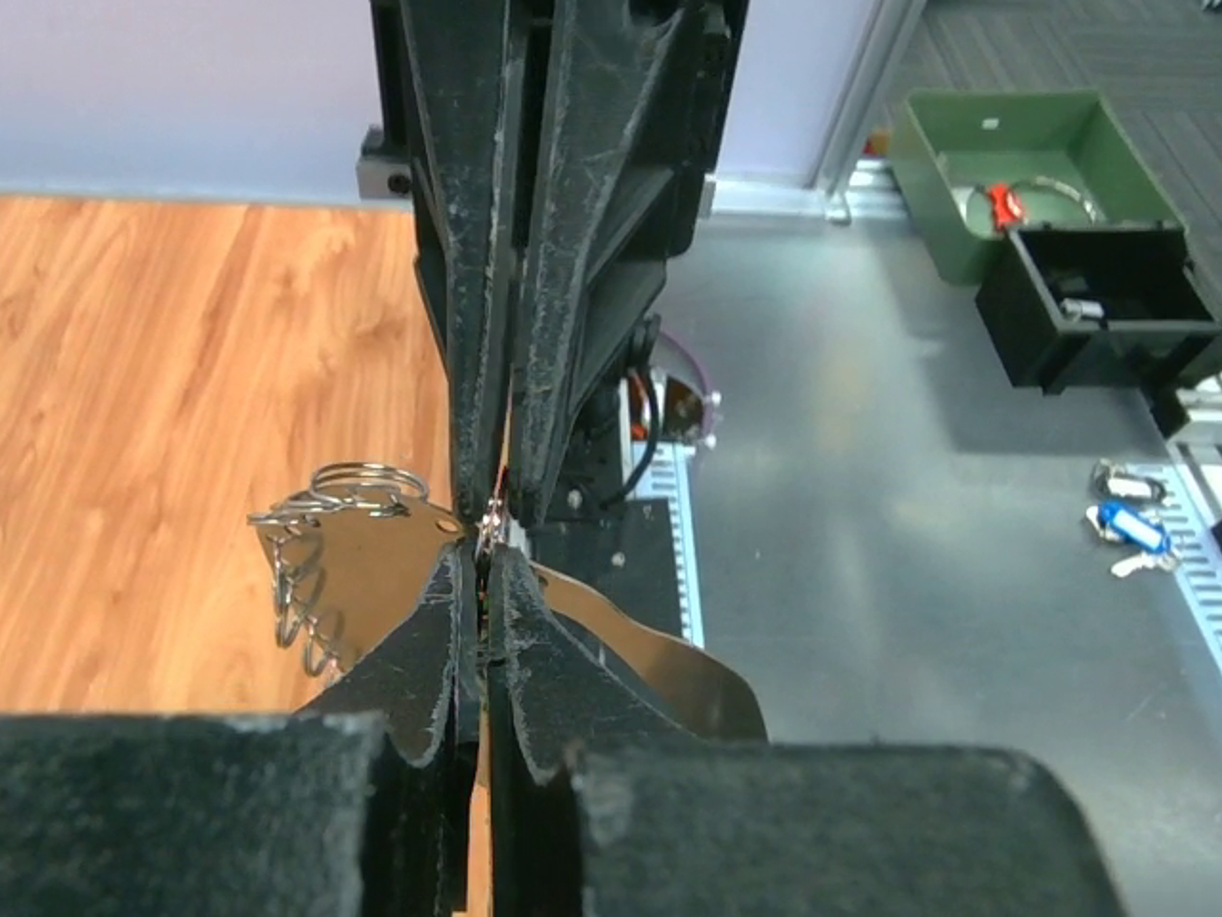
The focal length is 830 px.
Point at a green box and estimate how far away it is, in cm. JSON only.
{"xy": [972, 138], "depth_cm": 81.1}
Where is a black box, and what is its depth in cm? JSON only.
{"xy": [1152, 342], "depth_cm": 61.2}
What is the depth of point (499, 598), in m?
0.11
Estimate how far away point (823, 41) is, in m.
0.69
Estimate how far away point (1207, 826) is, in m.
0.48
